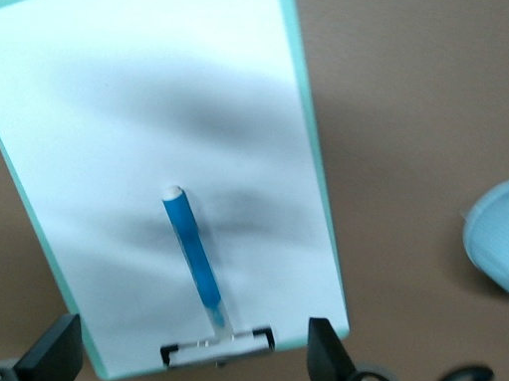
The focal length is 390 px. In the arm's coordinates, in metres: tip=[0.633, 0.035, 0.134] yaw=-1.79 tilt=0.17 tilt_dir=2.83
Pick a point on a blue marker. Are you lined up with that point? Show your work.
Blue marker: pixel (175, 200)
Where the gripper would land: (210, 217)
Error right in the image: about -0.024 m
Error up in the image: about 0.017 m
Image right, in the arm's axes = (cos(yaw), sin(yaw)) = (cos(-1.79), sin(-1.79)) = (-0.217, -0.976)
Image up, in the arm's axes = (-sin(yaw), cos(yaw)) = (0.976, -0.217)
Move = error right * image right + error up * image up = -0.024 * (-0.217, -0.976) + 0.017 * (0.976, -0.217) = (0.022, 0.020) m
New position = tip + move = (0.633, 0.035) + (0.022, 0.020) = (0.655, 0.055) m
Distance to move = sqrt(0.022^2 + 0.020^2) = 0.030 m
Lined up (within 0.02 m)? 0.030 >= 0.02, so no
